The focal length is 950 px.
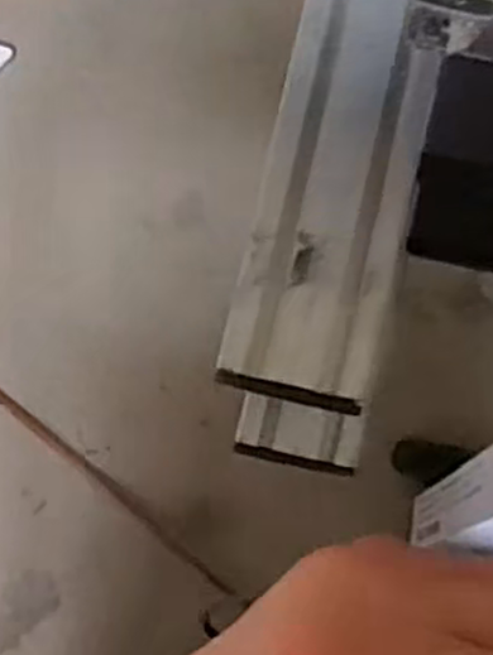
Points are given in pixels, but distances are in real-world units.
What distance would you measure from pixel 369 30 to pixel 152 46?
0.380 metres

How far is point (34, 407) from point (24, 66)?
0.845ft

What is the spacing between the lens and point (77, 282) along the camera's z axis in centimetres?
71.2

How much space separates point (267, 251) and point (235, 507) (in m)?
0.407

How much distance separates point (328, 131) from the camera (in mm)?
327

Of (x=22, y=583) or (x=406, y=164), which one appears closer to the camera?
(x=406, y=164)

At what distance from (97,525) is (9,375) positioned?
0.132 meters

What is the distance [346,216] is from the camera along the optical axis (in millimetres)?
322

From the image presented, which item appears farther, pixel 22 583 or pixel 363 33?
pixel 22 583

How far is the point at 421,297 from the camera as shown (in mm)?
692

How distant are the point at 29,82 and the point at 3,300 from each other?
16.6 centimetres

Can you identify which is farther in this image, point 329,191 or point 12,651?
point 12,651

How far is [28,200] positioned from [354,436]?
1.336 feet

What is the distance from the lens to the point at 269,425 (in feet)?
1.277

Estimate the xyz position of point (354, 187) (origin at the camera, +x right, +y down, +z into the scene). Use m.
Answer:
(0.036, -0.047, 0.324)

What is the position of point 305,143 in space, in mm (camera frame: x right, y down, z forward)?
(20, -63, 326)

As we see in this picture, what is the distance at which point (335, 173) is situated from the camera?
0.325 metres

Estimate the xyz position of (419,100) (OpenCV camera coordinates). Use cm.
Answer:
(5.8, -7.7, 32.7)

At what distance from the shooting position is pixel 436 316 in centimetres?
69.2

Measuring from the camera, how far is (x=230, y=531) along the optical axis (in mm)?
692

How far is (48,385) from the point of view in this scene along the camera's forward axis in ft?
2.324
